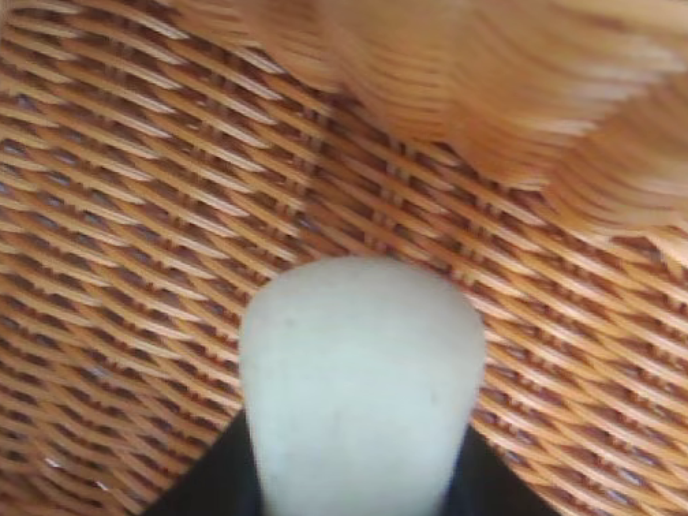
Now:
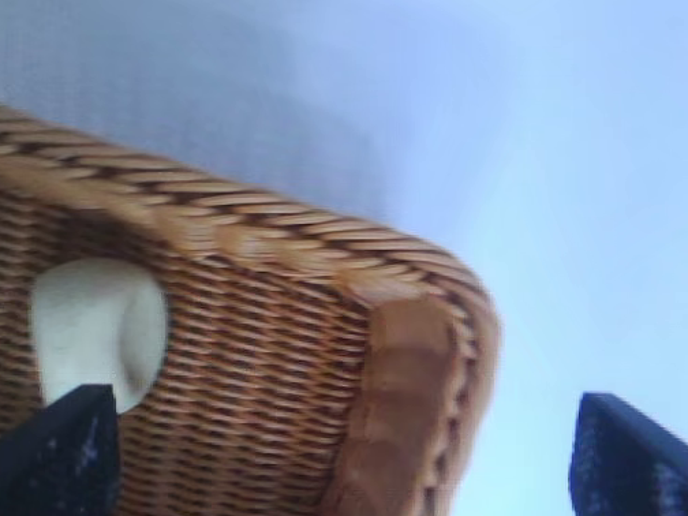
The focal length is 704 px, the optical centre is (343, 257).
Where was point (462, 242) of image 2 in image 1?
out of view
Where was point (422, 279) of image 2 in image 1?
out of view
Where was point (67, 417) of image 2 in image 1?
on the gripper
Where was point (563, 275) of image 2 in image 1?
out of view
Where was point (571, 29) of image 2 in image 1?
out of view
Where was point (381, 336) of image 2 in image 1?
out of view
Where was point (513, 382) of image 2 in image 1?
out of view
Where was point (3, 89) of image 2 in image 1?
out of view
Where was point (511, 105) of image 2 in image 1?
out of view
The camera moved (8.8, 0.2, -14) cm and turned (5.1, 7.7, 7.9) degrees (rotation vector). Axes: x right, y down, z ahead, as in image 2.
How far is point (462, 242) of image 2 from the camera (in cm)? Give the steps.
In image 1: out of view, so can't triangulate
Depth by eye: about 30.4 cm
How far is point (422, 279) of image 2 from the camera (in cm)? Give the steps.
In image 1: out of view, so can't triangulate
Depth by eye: about 21.6 cm
